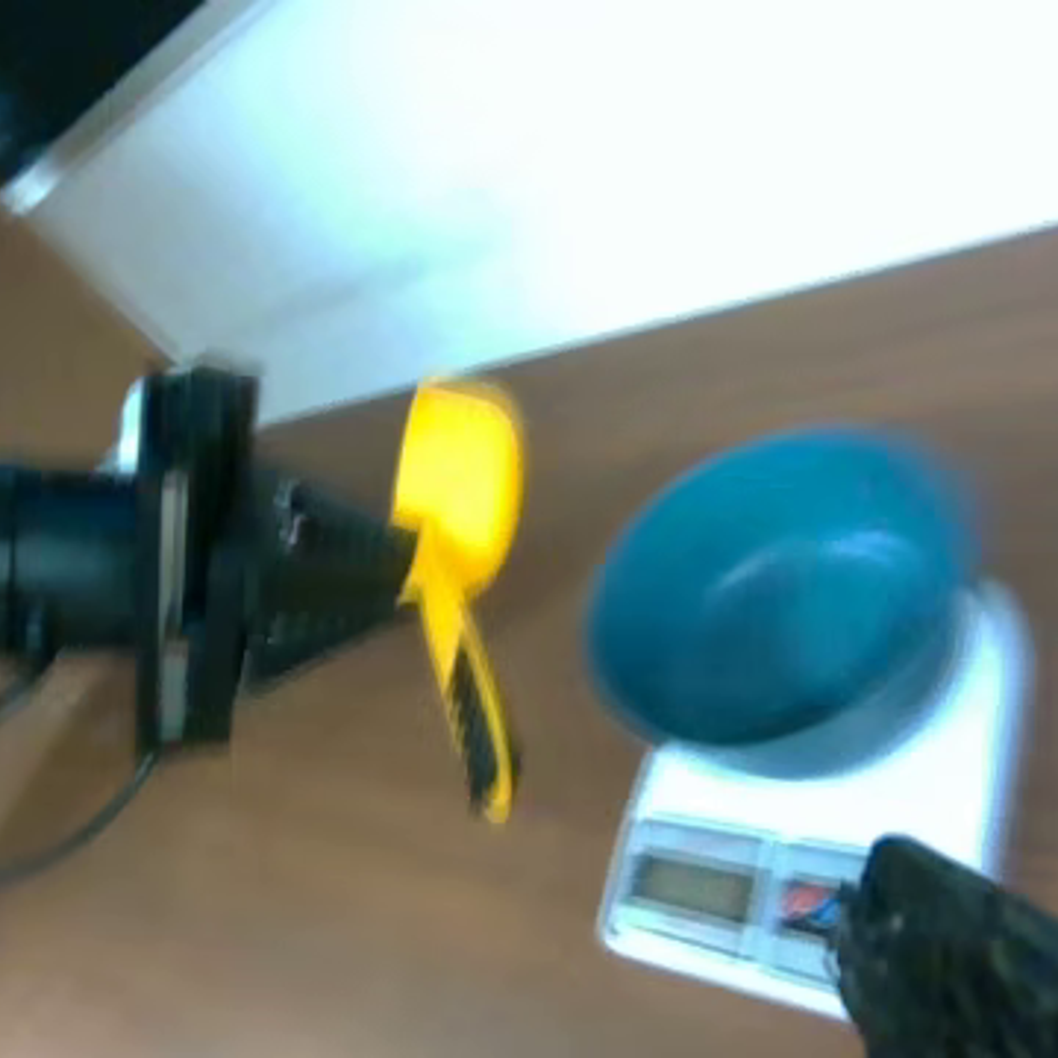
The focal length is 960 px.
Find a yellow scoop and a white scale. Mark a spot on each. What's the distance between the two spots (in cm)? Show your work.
Yellow scoop: pixel (459, 459), depth: about 25.7 cm
White scale: pixel (742, 850), depth: about 42.3 cm
Gap in the image plane: about 21.1 cm
Depth gap = 42.3 - 25.7 = 16.6 cm
Distance = sqrt(gap in the image plane^2 + depth gap^2) = sqrt(21.1^2 + 16.6^2) = 26.8 cm
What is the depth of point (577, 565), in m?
0.650
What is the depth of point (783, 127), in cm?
60.5
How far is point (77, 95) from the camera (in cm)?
94.9
